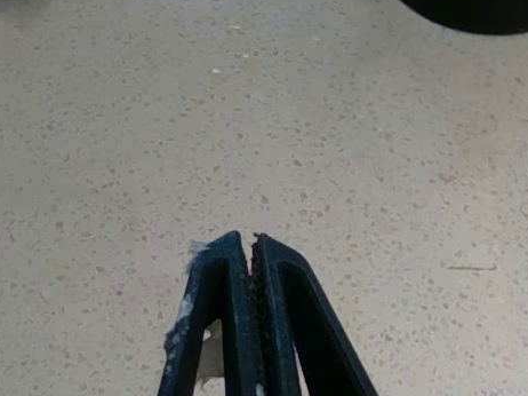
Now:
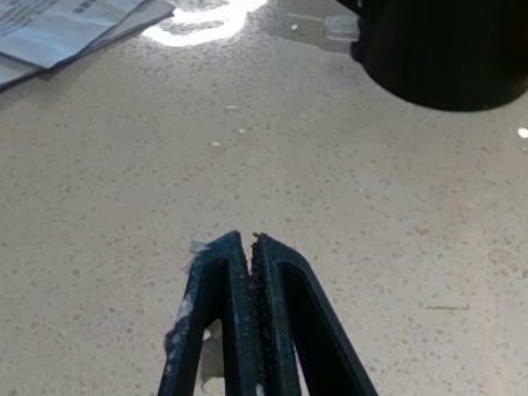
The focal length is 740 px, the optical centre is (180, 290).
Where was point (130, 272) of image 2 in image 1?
[120, 225]
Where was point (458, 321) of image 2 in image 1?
[484, 283]
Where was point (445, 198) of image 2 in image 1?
[473, 138]
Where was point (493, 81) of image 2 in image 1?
out of view
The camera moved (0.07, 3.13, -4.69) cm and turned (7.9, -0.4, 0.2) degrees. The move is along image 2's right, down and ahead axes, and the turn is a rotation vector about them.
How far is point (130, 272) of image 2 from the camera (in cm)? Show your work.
Match in image 1: (120, 225)
Lens distortion: small
Corrected for the turn = (120, 225) rotated by (-7.9, 0.4, -0.2) degrees = (125, 327)
Parallax in y = 327 - 272 = 55 px
Pixels from centre = 327 - 290 = 37 px
Depth = (focal length · move down - pixels from centre · move ahead) / parallax = (740 · 3.13 - 37 · (-4.69)) / 55 = (2316.2 - (-173.53)) / 55 = 2489.73 / 55 = 45.3 cm
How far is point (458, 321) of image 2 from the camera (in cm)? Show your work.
Match in image 1: (484, 283)
Lens distortion: small
Corrected for the turn = (484, 283) rotated by (-7.9, 0.4, -0.2) degrees = (493, 385)
Parallax in y = 385 - 321 = 64 px
Pixels from centre = 385 - 290 = 95 px
Depth = (focal length · move down - pixels from centre · move ahead) / parallax = (740 · 3.13 - 95 · (-4.69)) / 64 = (2316.2 - (-445.55)) / 64 = 2761.75 / 64 = 43.2 cm
